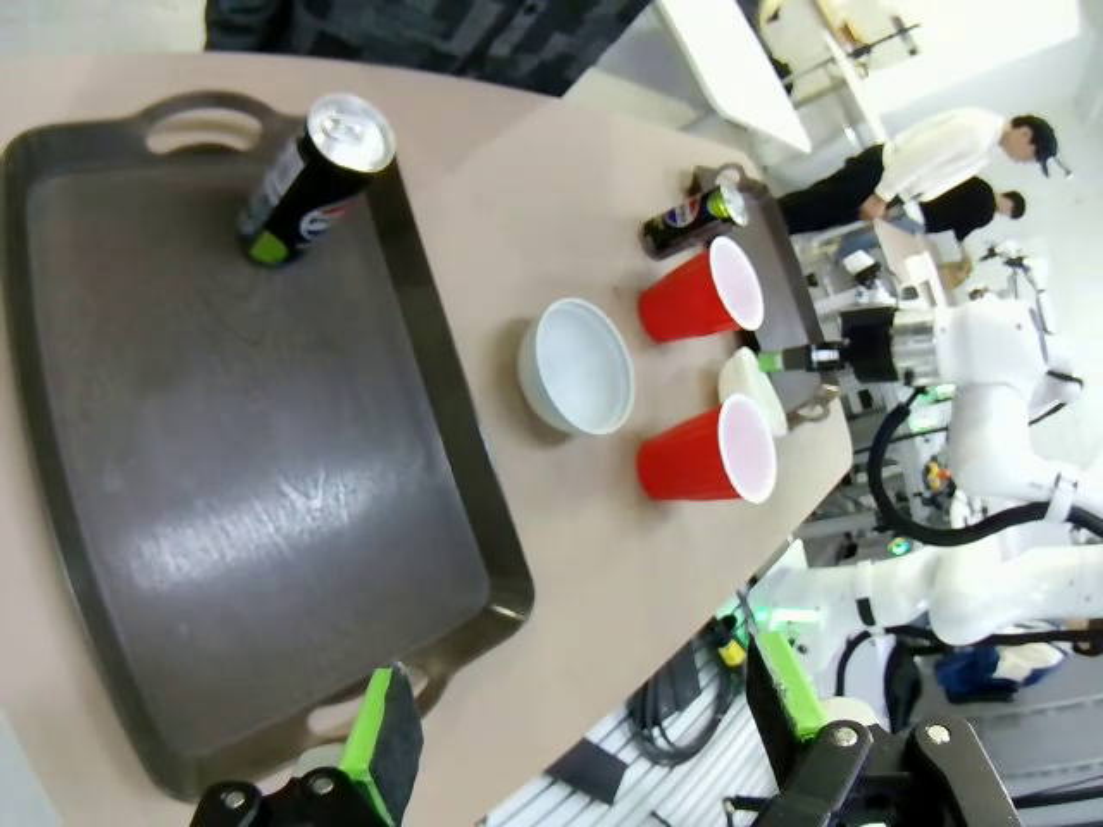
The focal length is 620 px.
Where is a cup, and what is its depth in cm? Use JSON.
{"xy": [717, 455], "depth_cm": 50.7}
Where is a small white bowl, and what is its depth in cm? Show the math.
Position in the image: (576, 378)
Edge pixels: (576, 298), (576, 433)
Span in the image = 433 - 298 = 135 px
Actual span ≈ 11.9 cm
Depth = focal length · actual span / span in the image = 620 · 11.9 / 135 = 54.7 cm
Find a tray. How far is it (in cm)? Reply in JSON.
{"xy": [273, 498], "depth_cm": 36.1}
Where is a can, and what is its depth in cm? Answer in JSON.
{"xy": [342, 145], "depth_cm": 29.8}
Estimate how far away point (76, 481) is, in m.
0.273
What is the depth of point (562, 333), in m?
0.545
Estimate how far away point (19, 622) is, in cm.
23.2
